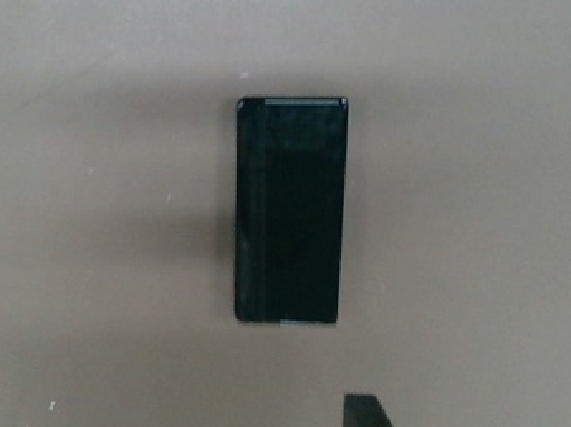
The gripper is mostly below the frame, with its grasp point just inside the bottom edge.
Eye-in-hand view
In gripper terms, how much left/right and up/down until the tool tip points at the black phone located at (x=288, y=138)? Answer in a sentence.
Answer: Depth aside, aligning with the black phone located at (x=288, y=138) needs a move of 6.8 centimetres right and 5.4 centimetres up.
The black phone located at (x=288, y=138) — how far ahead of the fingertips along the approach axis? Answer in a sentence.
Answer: Depth-wise, along the approach, the black phone located at (x=288, y=138) lies in front of the fingers by 25.5 centimetres.
